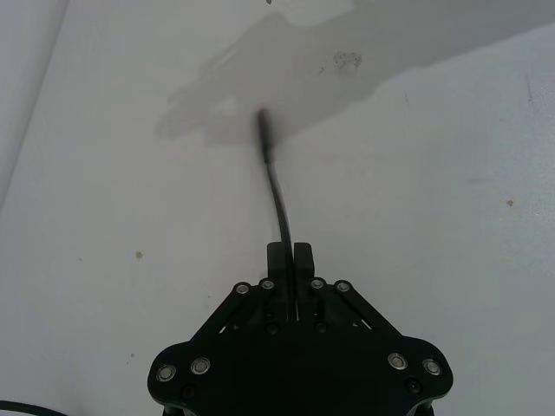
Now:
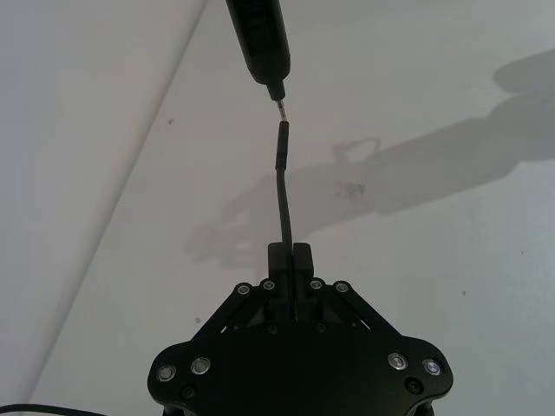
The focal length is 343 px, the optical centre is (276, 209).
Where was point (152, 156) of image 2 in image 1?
[74, 41]
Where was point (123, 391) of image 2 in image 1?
[52, 344]
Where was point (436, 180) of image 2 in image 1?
[469, 40]
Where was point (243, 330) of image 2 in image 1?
on the gripper
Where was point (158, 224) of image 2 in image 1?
[85, 131]
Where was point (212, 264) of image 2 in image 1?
[154, 179]
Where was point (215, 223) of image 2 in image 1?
[156, 123]
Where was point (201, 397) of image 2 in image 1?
on the gripper
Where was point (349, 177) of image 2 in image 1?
[339, 44]
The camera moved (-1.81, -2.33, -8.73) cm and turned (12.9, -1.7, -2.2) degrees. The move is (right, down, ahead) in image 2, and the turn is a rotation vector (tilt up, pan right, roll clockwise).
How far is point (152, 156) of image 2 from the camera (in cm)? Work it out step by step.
Same point in image 1: (74, 41)
Lens distortion: small
With the camera's turn undone = (74, 41) rotated by (-12.9, 1.7, 2.2) degrees = (107, 124)
Disparity in x = 107 - 152 = -45 px
Pixels from centre = 107 - 276 = -169 px
Depth = (focal length * move right - pixels from centre * move ahead) / disparity = (343 * (-1.81) - (-169) * (-8.73)) / (-45) = (-620.83 - 1475.37) / (-45) = -2096.2 / (-45) = 46.6 cm
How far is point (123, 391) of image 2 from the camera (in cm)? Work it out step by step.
Same point in image 1: (52, 344)
Lens distortion: small
With the camera's turn undone = (52, 344) rotated by (-12.9, 1.7, 2.2) degrees = (33, 430)
Disparity in x = 33 - 123 = -90 px
Pixels from centre = 33 - 276 = -243 px
Depth = (focal length * move right - pixels from centre * move ahead) / disparity = (343 * (-1.81) - (-243) * (-8.73)) / (-90) = (-620.83 - 2121.39) / (-90) = -2742.22 / (-90) = 30.5 cm
